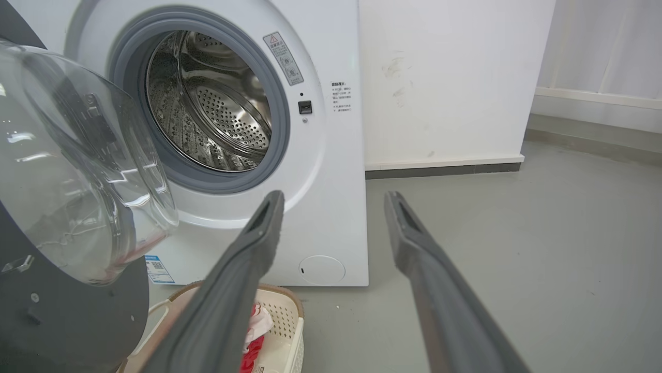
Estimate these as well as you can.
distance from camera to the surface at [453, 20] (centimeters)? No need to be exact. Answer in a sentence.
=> Seen from the camera, the surface at [453, 20] lies at a depth of 82 centimeters.
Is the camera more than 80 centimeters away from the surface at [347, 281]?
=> No.
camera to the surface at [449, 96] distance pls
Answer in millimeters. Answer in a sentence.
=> From the viewpoint of this photo, the surface at [449, 96] is 938 millimeters away.
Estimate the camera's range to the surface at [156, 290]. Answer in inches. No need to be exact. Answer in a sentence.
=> The range from the camera to the surface at [156, 290] is 29 inches.
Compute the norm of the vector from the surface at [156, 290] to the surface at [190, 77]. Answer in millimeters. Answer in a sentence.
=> From the surface at [156, 290] to the surface at [190, 77] it is 636 millimeters.
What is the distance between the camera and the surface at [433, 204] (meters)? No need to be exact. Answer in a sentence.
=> The surface at [433, 204] lies at roughly 0.94 meters from the camera.
